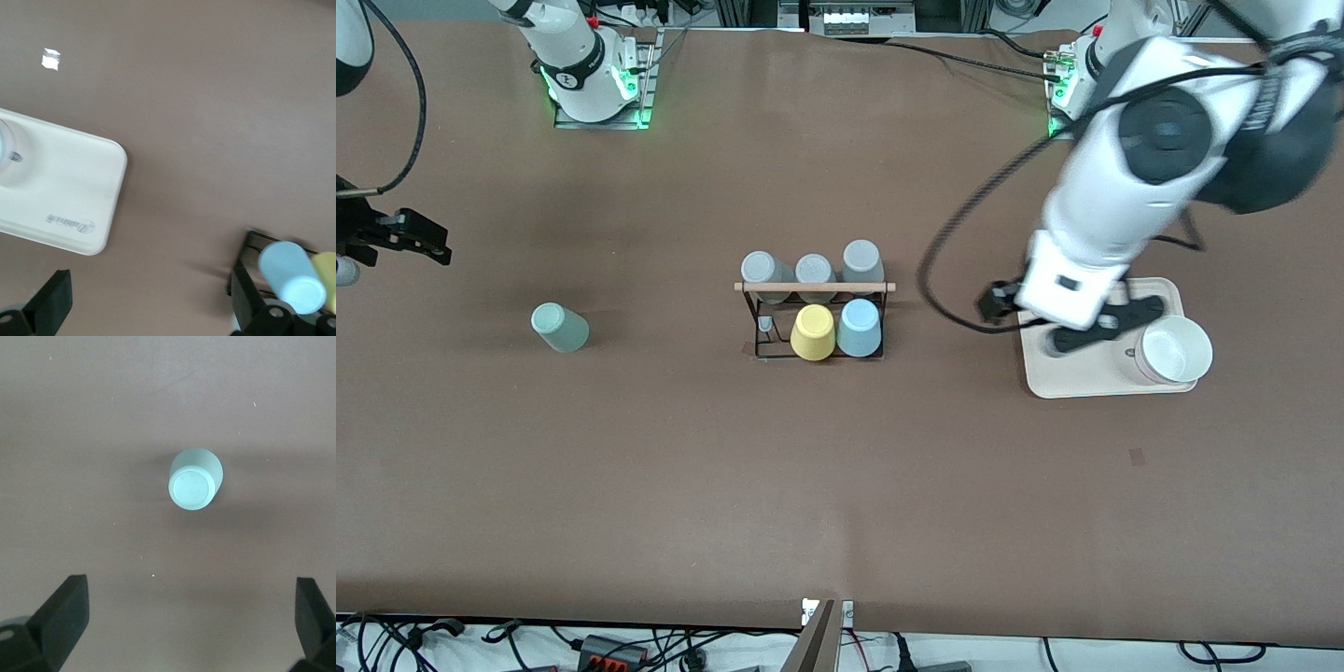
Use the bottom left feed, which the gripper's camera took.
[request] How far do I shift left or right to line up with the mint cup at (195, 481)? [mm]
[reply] 15 mm left
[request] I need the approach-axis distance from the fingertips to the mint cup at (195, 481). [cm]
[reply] 26.2 cm
